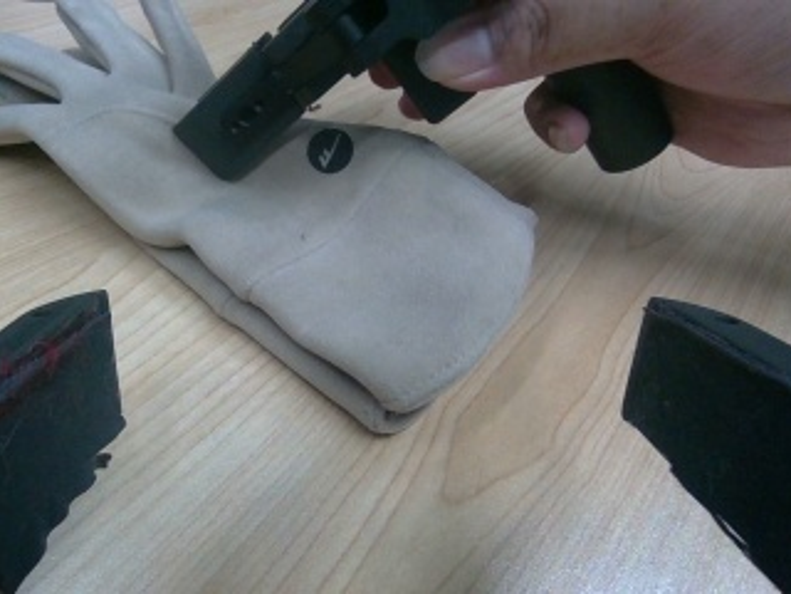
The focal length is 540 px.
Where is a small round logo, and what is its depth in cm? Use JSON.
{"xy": [329, 149], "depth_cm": 17.0}
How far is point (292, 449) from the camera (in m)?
0.133
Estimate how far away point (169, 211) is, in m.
0.172
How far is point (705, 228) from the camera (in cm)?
20.7
